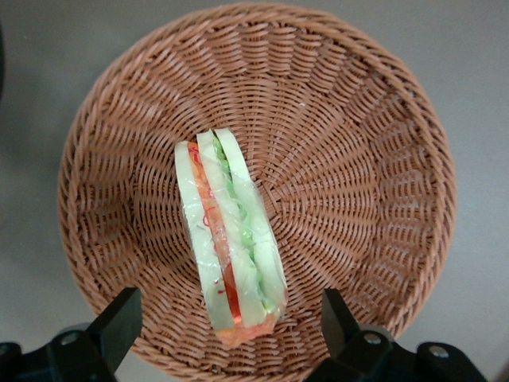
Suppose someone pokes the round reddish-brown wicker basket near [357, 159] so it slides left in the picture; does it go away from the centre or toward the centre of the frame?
toward the centre
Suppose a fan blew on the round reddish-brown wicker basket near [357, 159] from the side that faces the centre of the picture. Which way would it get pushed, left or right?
right
